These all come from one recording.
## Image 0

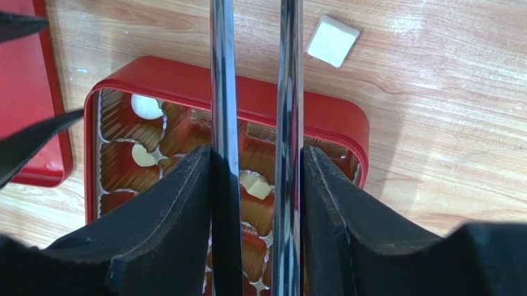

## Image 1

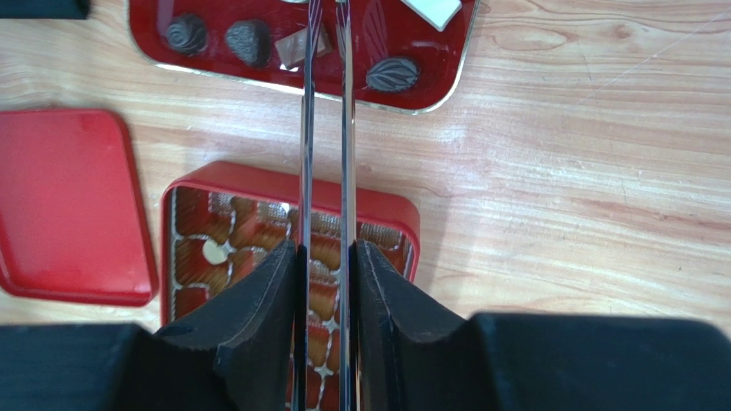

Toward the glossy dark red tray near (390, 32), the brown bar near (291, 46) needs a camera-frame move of 68 millimetres right, 9 millimetres up and 3 millimetres back.
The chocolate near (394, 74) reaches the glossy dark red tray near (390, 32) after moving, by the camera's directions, 1 millimetre left, 31 millimetres up and 7 millimetres forward.
